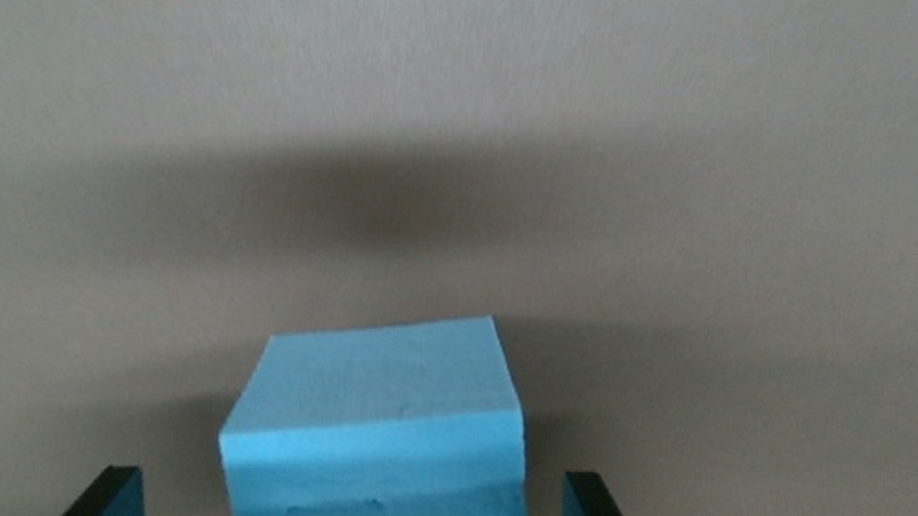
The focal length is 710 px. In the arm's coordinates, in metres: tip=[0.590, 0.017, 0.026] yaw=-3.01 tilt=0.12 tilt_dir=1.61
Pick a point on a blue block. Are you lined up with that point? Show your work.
Blue block: at (377, 504)
Spot straight below the gripper: (355, 484)
Offset right in the picture ≈ 0.006 m
Offset up in the picture ≈ 0.010 m (as if seen from straight overhead; perspective puts the point's pixel below the landing spot)
Picture right, in the arm's axes = (cos(yaw), sin(yaw)) = (cos(-3.01), sin(-3.01)) = (-0.991, -0.131)
Picture up, in the arm's axes = (-sin(yaw), cos(yaw)) = (0.131, -0.991)
Move = offset right × picture right + offset up × picture up = 0.006 × (-0.991, -0.131) + 0.010 × (0.131, -0.991) = (-0.005, -0.011) m
Goal = tip + move = (0.590, 0.017) + (-0.005, -0.011) = (0.585, 0.006) m
Distance to move = √((-0.005)² + (-0.011)²) = 0.012 m
Lined up (within 0.02 m)? 0.012 < 0.02, so yes
